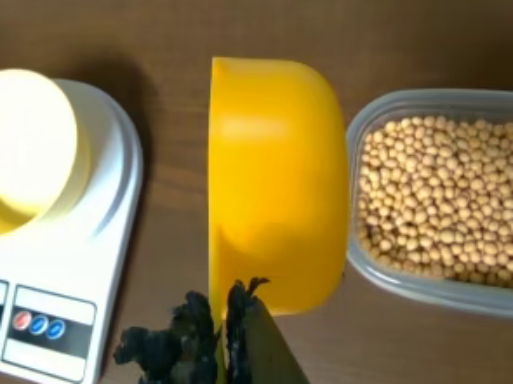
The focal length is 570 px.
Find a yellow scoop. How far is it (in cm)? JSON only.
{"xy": [280, 209], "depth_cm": 11.0}
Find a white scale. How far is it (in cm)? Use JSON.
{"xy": [21, 291], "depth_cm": 40.9}
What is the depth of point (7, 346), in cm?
40.3
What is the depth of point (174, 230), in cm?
41.6
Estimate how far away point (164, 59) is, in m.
0.464
